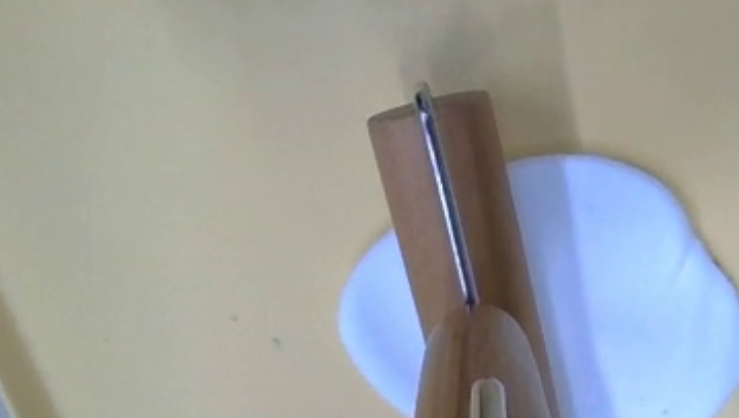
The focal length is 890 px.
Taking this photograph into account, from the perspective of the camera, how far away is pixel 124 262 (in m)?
0.288

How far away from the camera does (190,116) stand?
0.879ft

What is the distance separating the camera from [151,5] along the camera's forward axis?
0.866ft

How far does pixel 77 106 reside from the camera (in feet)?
0.920

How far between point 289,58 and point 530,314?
9.7cm

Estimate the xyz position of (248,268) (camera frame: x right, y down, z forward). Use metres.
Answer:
(-0.034, 0.018, 0.273)

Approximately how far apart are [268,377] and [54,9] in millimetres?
119

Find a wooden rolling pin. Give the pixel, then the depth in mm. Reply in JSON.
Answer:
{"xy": [486, 223], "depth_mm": 210}

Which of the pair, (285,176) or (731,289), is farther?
(285,176)

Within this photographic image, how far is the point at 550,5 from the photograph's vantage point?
22.4cm

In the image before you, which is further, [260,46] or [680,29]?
[260,46]

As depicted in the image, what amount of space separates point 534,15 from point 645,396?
4.21 inches

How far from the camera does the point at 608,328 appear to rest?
0.234 metres

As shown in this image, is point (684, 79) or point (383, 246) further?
point (383, 246)

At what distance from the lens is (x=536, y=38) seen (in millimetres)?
228

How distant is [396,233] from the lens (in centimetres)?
22.6

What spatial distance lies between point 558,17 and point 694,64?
0.119 feet

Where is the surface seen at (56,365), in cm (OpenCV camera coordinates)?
(-9.8, 5.1, 30.8)
